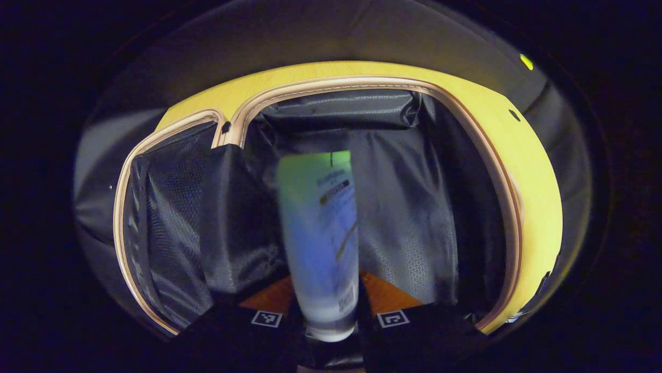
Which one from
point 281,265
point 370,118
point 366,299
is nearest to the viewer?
point 366,299

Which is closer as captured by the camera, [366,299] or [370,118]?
[366,299]

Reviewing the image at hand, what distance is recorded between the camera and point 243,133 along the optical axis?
132 millimetres

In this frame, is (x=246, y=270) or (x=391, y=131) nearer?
(x=246, y=270)

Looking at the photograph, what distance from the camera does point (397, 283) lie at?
0.431ft

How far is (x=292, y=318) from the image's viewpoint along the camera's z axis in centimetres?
6.0

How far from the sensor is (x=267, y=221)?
0.428 feet

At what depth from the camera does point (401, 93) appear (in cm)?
15.7

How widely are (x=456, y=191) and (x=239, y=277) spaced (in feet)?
0.681

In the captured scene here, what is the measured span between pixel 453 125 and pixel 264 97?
7.66 inches

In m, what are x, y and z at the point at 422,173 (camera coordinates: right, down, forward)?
(0.099, -0.017, 0.168)

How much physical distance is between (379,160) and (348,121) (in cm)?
5.8

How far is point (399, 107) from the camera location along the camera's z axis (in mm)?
166

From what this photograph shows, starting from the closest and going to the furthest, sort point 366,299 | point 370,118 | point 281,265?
point 366,299
point 281,265
point 370,118

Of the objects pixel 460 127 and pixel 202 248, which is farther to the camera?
pixel 460 127

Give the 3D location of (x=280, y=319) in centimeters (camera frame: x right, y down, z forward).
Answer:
(-2.4, 7.1, 5.6)

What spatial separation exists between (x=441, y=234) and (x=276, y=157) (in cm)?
19.6

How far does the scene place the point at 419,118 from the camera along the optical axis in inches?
6.99

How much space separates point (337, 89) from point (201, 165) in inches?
6.36

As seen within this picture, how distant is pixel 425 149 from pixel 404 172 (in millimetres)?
46

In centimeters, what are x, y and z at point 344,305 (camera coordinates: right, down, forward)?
(0.7, 6.6, 6.6)

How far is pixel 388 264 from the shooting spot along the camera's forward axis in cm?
13.8

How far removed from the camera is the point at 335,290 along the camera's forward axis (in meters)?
0.062
